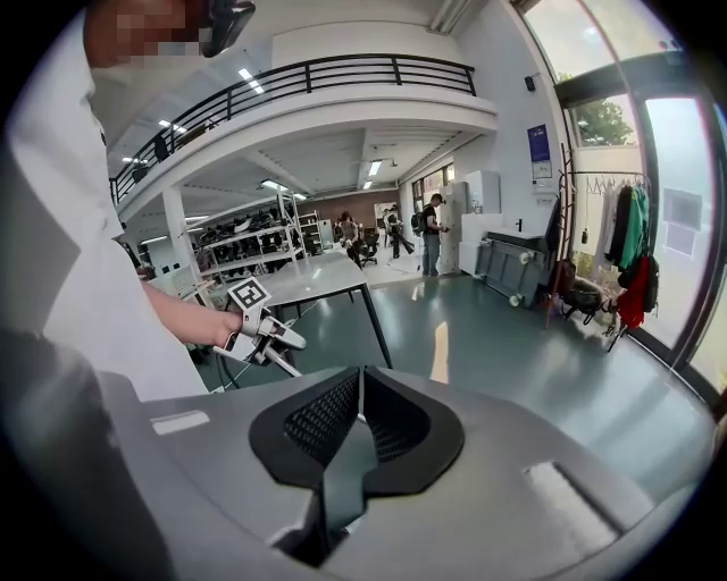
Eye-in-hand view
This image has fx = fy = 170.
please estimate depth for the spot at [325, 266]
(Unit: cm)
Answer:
141.6 cm
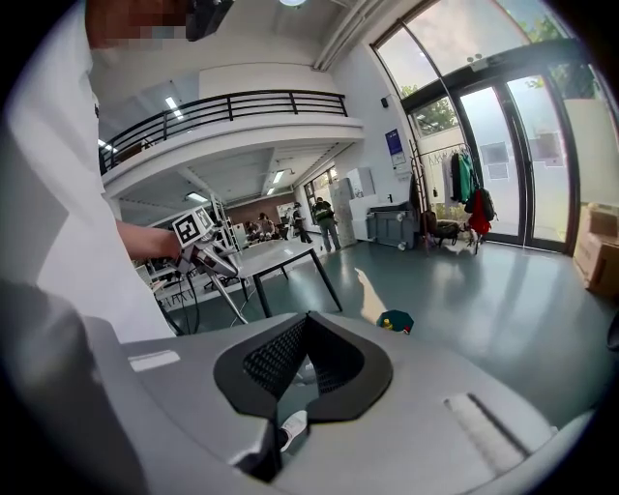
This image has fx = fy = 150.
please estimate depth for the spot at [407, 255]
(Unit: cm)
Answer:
204.5 cm
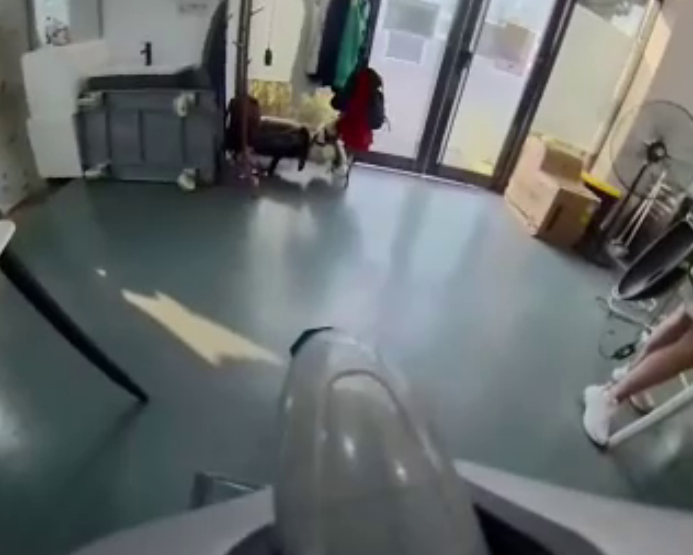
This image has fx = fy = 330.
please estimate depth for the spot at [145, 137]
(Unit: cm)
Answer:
216.5 cm
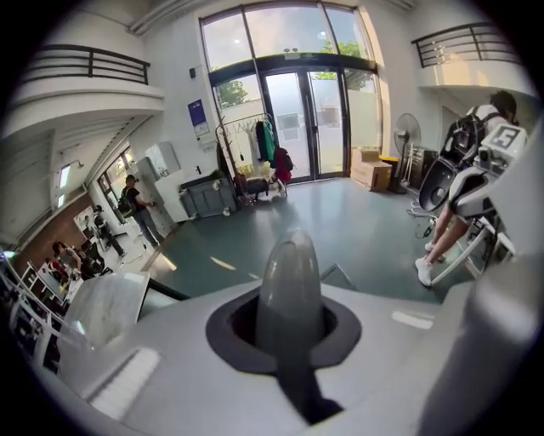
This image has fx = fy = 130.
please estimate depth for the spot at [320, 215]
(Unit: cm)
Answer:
173.7 cm
